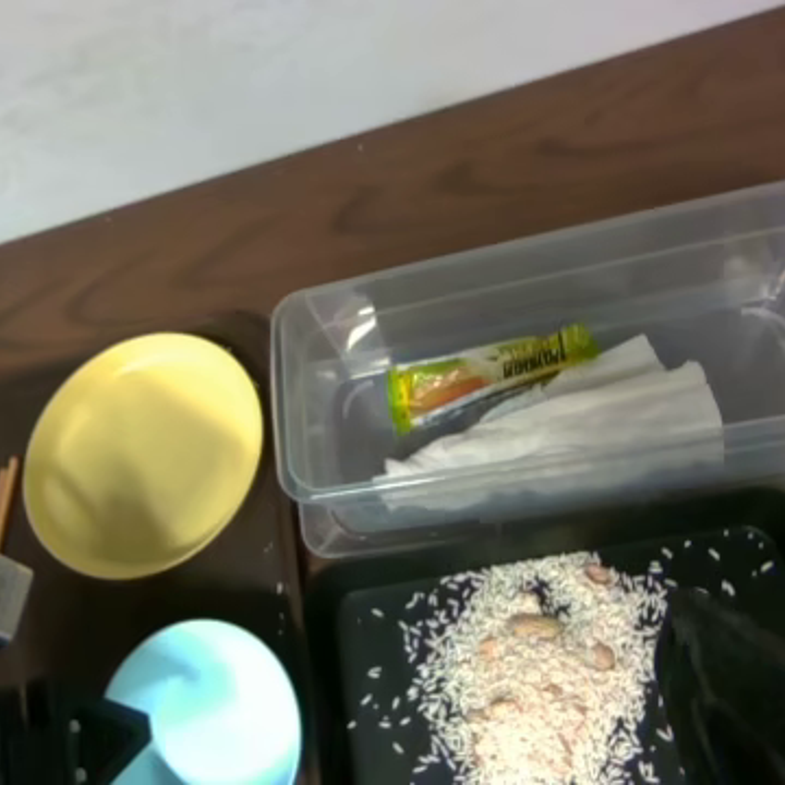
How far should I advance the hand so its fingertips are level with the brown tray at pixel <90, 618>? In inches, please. 11.6 inches
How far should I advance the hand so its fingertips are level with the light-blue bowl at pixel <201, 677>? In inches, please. 9.5 inches
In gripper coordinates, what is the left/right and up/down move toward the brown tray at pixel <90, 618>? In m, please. Left 0.142 meters / down 0.266 meters
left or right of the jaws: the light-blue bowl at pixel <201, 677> Left
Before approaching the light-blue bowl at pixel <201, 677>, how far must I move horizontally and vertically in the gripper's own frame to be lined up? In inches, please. Left 2.4 inches / down 10.3 inches
